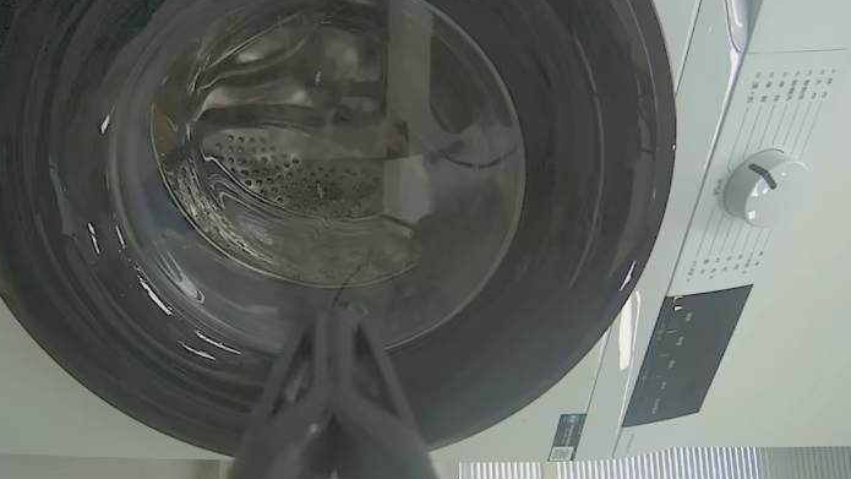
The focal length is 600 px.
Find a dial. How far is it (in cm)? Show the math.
Pixel: (768, 184)
Edge pixels: (746, 222), (785, 154)
Apparent span = sqrt((785 - 746)^2 + (222 - 154)^2) = 78 px
Physical span ≈ 5.6 cm
Depth = focal length * physical span / apparent span = 600 * 5.6 / 78 = 43.1 cm
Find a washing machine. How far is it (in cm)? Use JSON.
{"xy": [207, 98], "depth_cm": 46.1}
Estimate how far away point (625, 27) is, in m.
0.356
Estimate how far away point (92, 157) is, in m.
0.426
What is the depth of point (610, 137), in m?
0.390
